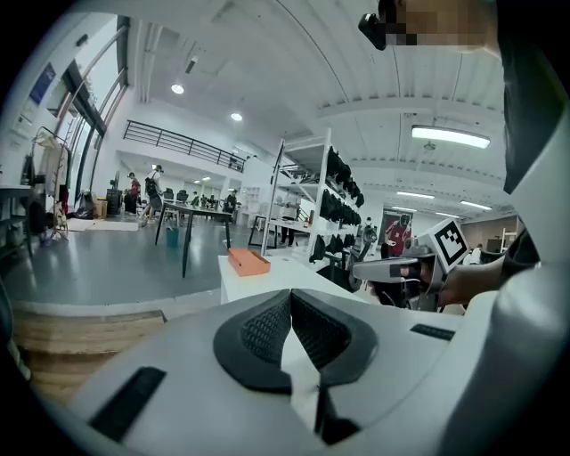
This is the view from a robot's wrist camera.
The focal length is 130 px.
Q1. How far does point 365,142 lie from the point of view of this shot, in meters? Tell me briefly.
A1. Close to 2.43 metres.

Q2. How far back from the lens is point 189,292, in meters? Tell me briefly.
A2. It's roughly 1.03 metres from the lens.

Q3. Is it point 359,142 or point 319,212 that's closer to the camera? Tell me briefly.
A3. The nearer one is point 319,212.

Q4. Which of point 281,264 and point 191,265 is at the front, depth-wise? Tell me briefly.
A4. Looks like point 281,264.

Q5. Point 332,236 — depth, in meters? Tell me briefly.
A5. It's 1.53 metres away.

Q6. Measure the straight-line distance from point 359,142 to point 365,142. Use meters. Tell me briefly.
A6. Just about 0.14 metres.

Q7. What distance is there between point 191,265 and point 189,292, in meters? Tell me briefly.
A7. Best guess: 0.61 metres.

